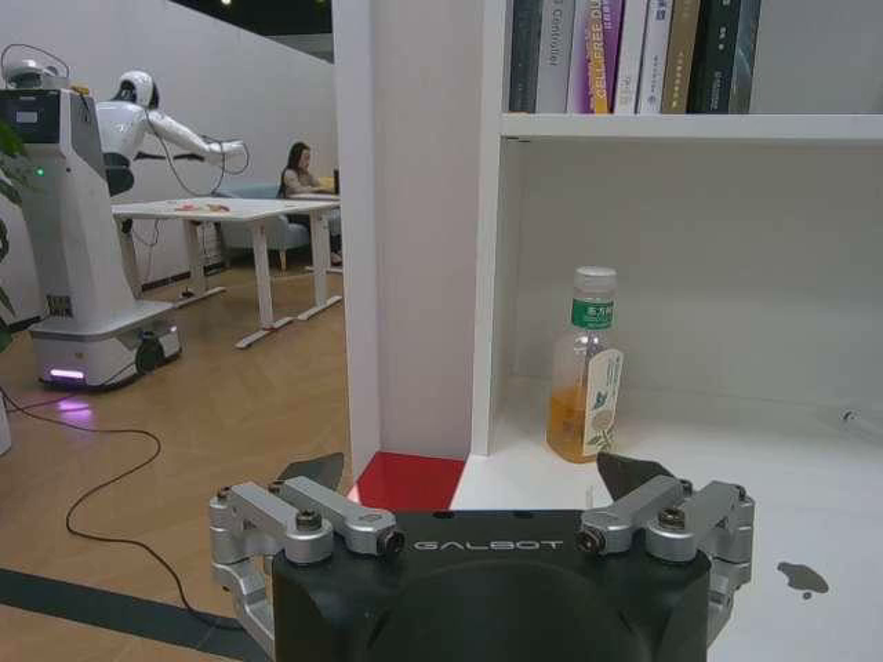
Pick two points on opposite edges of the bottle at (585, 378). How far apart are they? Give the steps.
True size ≈ 20.3 cm
Edge pixels: (577, 461), (598, 266)
Size in the image = √((598 − 577)² + (461 − 266)²) = 196 px
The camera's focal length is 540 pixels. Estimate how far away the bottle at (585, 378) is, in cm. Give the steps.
Distance from the camera = focal length × true size ÷ size in the image = 540 × 20.3 ÷ 196 = 55.9 cm
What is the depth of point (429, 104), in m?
0.72
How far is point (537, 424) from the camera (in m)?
0.66
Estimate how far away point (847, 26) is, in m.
0.59
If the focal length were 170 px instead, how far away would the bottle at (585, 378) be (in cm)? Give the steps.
Distance from the camera = focal length × true size ÷ size in the image = 170 × 20.3 ÷ 196 = 17.6 cm
